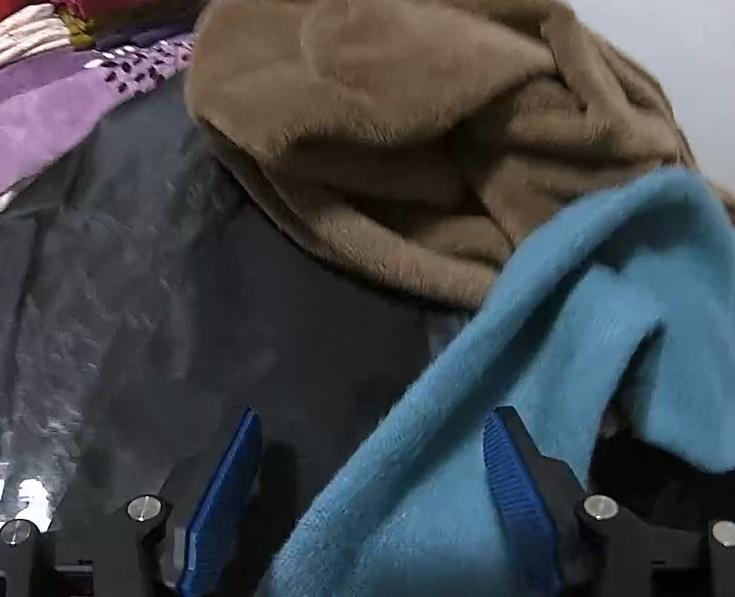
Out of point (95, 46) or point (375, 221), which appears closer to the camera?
point (375, 221)

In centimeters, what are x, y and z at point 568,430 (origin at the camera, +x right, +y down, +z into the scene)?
(5.6, 3.7, 11.7)

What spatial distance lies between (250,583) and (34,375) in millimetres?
91

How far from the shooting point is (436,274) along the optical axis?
0.173m

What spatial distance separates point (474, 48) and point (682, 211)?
0.332 ft

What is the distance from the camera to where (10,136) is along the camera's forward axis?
0.465 metres

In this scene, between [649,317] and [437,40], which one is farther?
[437,40]

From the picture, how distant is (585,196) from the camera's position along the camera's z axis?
0.160m

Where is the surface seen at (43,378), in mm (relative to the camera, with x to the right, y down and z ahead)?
(-102, 26, 119)

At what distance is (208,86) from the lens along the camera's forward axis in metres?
0.164

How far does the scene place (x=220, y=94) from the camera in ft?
0.513

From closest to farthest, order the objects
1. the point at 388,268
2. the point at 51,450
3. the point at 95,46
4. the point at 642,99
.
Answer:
the point at 51,450 → the point at 388,268 → the point at 642,99 → the point at 95,46

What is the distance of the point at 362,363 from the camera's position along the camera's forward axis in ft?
0.520

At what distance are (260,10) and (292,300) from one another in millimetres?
175

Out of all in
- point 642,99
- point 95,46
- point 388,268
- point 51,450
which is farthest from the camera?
point 95,46

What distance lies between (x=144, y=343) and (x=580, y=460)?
0.136 metres

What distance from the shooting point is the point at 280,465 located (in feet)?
0.426

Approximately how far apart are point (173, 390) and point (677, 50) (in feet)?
3.677

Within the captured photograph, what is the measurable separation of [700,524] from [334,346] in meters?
0.186

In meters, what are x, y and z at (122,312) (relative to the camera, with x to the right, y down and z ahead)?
(-0.082, 0.005, 0.140)

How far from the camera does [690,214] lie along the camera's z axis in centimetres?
14.9

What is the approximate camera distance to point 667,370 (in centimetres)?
14.5

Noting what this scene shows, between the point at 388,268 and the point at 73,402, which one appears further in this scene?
the point at 388,268
